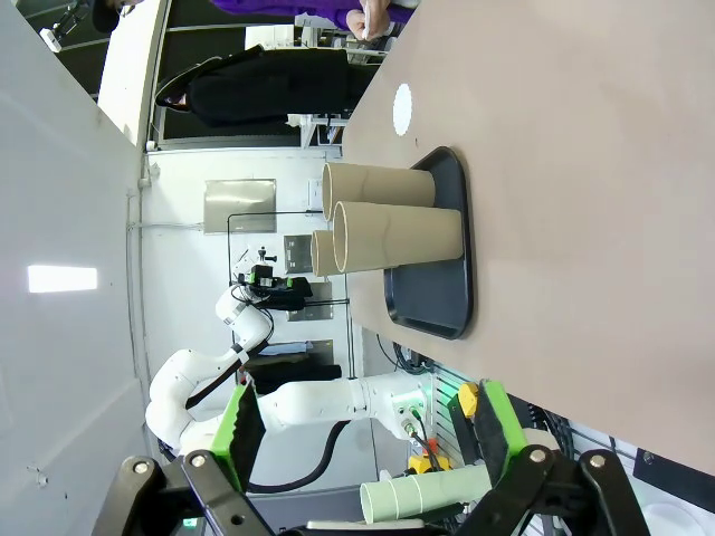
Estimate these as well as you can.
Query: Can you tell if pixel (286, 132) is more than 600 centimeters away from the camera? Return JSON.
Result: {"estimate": false}
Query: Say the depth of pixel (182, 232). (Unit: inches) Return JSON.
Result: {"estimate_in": 159.2}
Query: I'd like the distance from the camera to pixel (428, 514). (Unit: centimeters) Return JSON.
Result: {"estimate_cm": 64.8}
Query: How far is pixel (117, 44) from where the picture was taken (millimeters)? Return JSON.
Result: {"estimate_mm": 3369}
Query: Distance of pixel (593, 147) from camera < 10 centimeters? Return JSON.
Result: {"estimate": false}
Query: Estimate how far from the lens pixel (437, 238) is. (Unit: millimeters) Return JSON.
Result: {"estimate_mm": 483}
